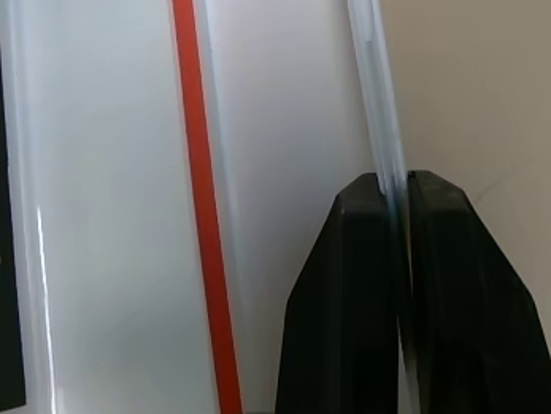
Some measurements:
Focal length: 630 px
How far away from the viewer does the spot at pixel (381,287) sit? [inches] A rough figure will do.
about 3 inches

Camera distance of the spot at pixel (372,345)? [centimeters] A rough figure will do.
about 8 centimeters

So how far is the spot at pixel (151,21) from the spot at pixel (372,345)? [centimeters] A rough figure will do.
about 10 centimeters

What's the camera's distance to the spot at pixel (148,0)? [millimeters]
about 146 millimeters

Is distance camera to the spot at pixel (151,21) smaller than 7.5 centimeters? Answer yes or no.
no

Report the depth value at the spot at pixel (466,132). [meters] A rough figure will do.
about 0.13 meters

